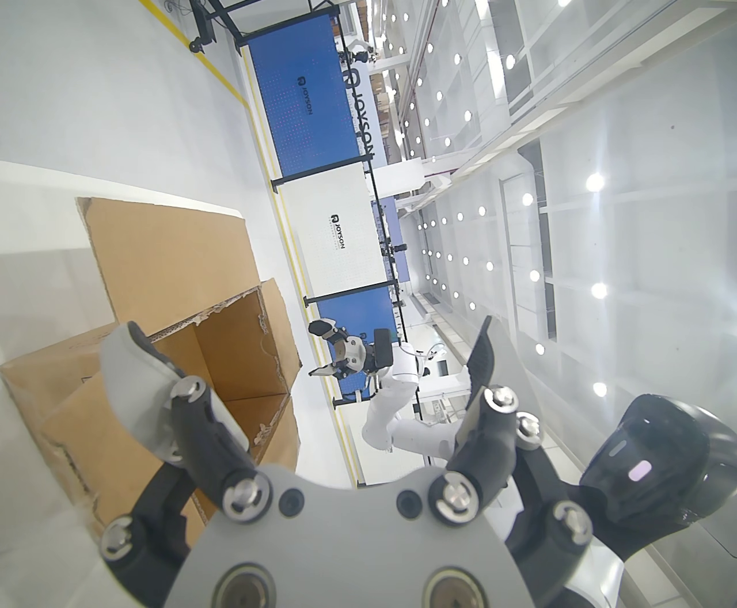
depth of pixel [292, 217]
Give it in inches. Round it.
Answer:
It's about 123 in away.
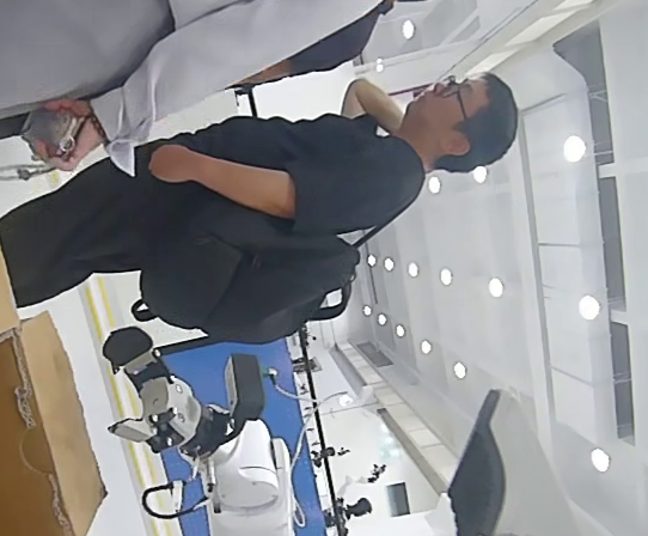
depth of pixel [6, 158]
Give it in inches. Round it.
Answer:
It's about 95 in away.
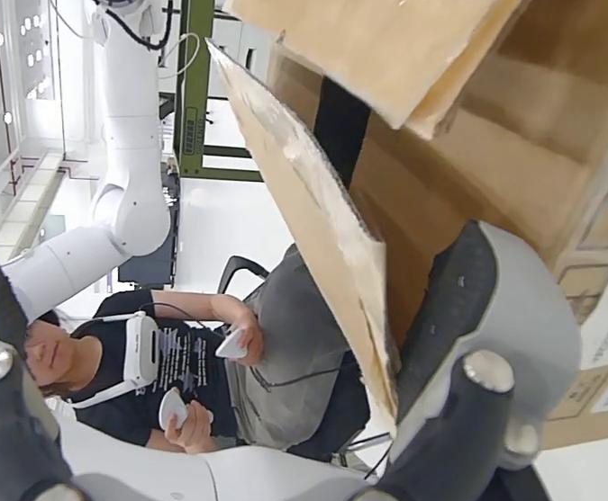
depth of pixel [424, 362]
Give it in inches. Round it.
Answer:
It's about 4 in away.
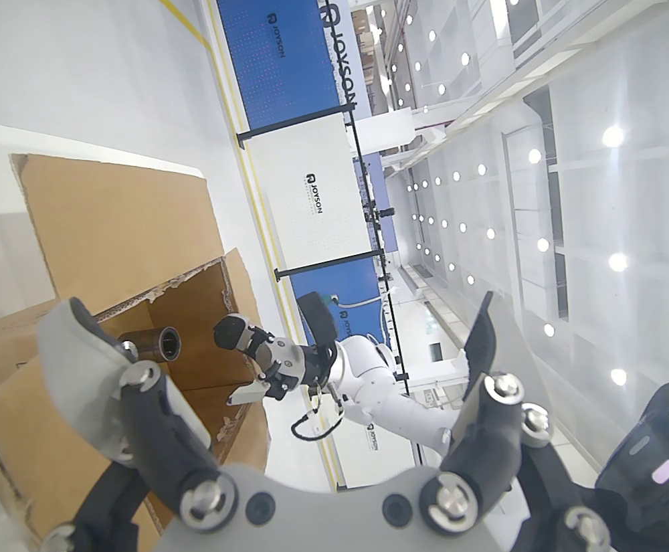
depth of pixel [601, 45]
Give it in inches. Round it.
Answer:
It's about 140 in away.
